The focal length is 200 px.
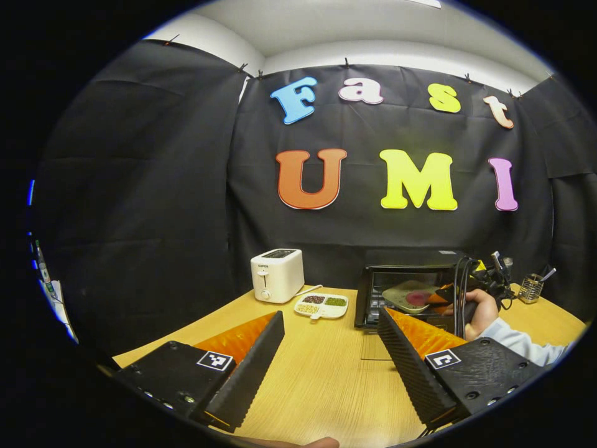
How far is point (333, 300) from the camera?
1.814 ft

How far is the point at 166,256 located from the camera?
601 millimetres

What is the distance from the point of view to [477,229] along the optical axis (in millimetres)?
572

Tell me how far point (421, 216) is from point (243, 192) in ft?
2.453

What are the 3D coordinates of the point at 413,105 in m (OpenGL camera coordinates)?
(0.530, 0.676, -0.688)

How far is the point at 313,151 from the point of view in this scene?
0.819 metres

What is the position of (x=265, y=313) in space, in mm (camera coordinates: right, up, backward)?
(-101, -278, -494)

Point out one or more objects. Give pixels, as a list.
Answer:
- table [322, 386]

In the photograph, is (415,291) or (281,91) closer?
(415,291)

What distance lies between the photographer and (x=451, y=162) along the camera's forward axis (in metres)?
0.631

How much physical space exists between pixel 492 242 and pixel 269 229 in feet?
3.218

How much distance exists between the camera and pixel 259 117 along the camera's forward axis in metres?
0.832

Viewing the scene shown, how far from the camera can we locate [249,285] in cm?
88.3

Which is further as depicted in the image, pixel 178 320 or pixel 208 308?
pixel 208 308

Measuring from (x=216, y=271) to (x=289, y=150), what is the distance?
0.674 meters

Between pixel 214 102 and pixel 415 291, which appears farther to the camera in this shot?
pixel 214 102

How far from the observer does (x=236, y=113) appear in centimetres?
79.2

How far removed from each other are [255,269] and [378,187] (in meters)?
0.565
